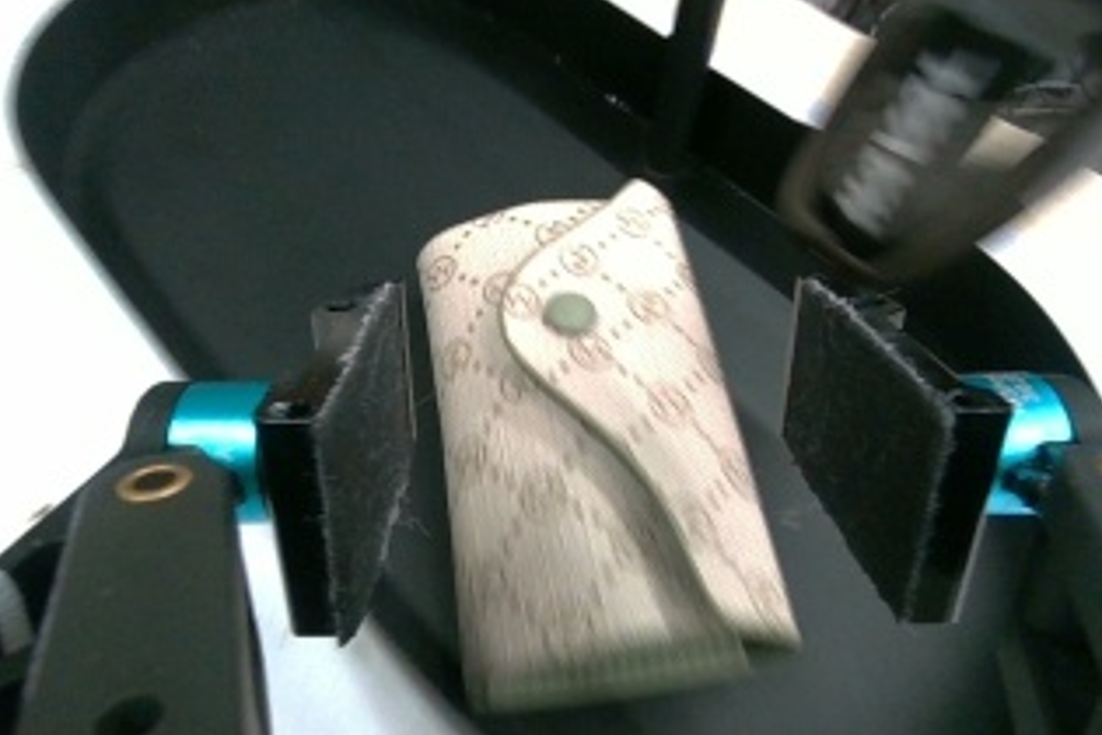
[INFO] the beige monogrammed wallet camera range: 5 in
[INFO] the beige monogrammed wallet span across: 2 in
